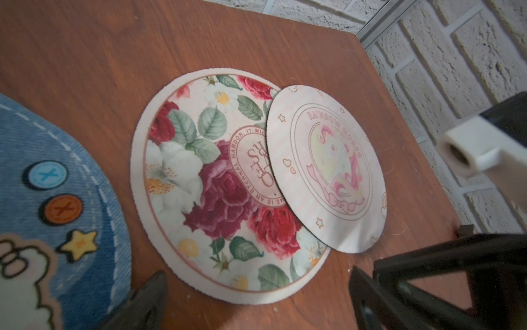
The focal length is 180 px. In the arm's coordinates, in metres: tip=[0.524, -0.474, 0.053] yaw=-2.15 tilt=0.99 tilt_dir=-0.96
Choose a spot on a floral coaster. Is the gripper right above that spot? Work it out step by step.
Floral coaster: pixel (227, 235)
Going straight down, the gripper lands at: (237, 270)
Gap right in the image ≈ -0.008 m
Gap up in the image ≈ 0.019 m
Image right, in the arm's axes = (cos(yaw), sin(yaw)) = (cos(-2.15), sin(-2.15)) = (-0.547, -0.837)
Image up, in the arm's axes = (-sin(yaw), cos(yaw)) = (0.837, -0.547)
Move = gap right × image right + gap up × image up = -0.008 × (-0.547, -0.837) + 0.019 × (0.837, -0.547) = (0.020, -0.004) m
Goal = tip + move = (0.524, -0.474) + (0.020, -0.004) = (0.544, -0.478) m
Distance to move = √(0.020² + (-0.004)²) = 0.02040 m
Lined up (within 0.02 m)? 0.02040 ≥ 0.02, so no
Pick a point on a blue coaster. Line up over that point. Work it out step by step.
Blue coaster: pixel (64, 239)
Going straight down, the gripper lands at: (237, 270)
Gap right in the image ≈ -0.087 m
Gap up in the image ≈ 0.014 m
Image right, in the arm's axes = (cos(yaw), sin(yaw)) = (cos(-2.15), sin(-2.15)) = (-0.547, -0.837)
Image up, in the arm's axes = (-sin(yaw), cos(yaw)) = (0.837, -0.547)
Move = gap right × image right + gap up × image up = -0.087 × (-0.547, -0.837) + 0.014 × (0.837, -0.547) = (0.059, 0.065) m
Goal = tip + move = (0.524, -0.474) + (0.059, 0.065) = (0.583, -0.409) m
Distance to move = √(0.059² + 0.065²) = 0.088 m
Already lined up (within 0.02 m)? 0.088 ≥ 0.02, so no
